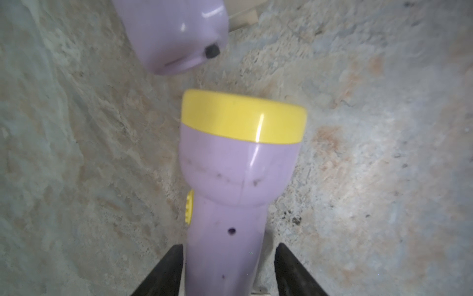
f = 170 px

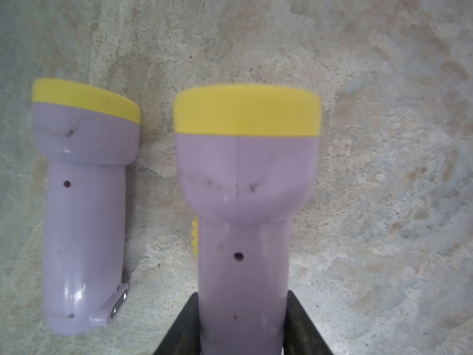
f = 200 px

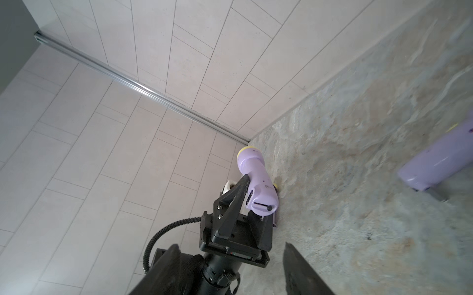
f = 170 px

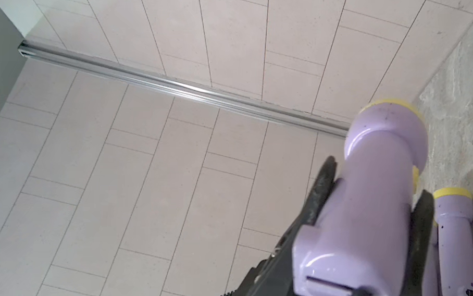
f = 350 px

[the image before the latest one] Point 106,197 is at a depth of 25 inches.
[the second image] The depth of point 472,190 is 5 inches.
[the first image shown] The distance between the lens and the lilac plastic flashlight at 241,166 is 2 inches.
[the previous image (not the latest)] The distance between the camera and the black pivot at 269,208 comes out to 8 inches.
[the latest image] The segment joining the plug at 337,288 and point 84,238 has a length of 32 inches.
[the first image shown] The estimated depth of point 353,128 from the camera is 3 inches.
